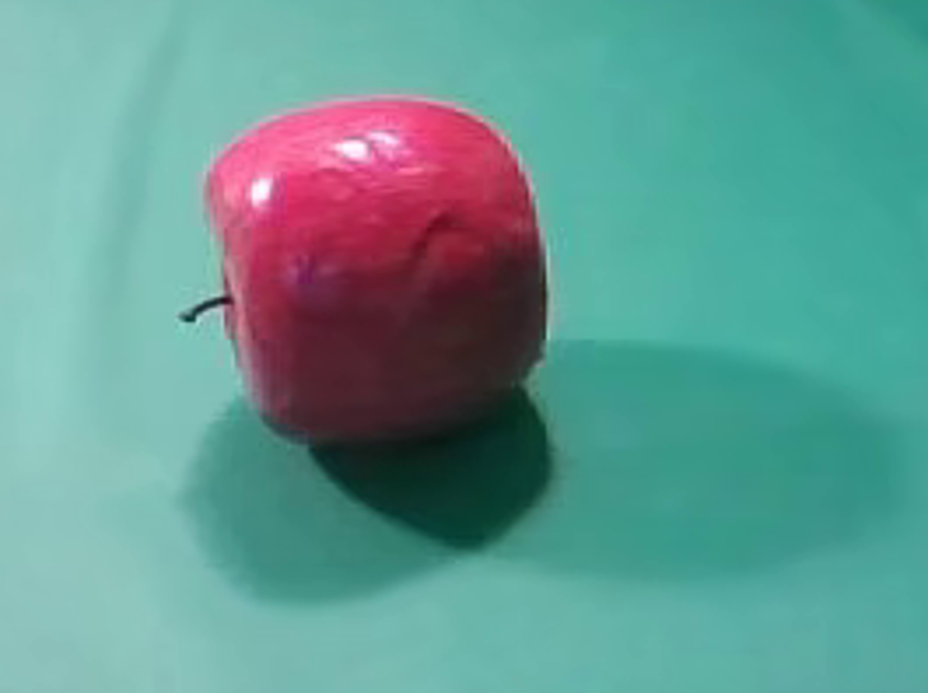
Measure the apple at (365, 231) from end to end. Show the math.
Actual span ~ 7.5 cm
Endpoints: (365, 99), (365, 442)
Apparent span = 442 - 99 = 343 px
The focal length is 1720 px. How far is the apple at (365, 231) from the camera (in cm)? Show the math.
Depth = focal length * actual span / apparent span = 1720 * 7.5 / 343 = 37.6 cm
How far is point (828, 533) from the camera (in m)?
0.367
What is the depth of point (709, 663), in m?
0.338
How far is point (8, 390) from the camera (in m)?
0.430
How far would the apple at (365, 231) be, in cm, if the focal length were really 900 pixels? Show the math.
Depth = focal length * actual span / apparent span = 900 * 7.5 / 343 = 19.7 cm
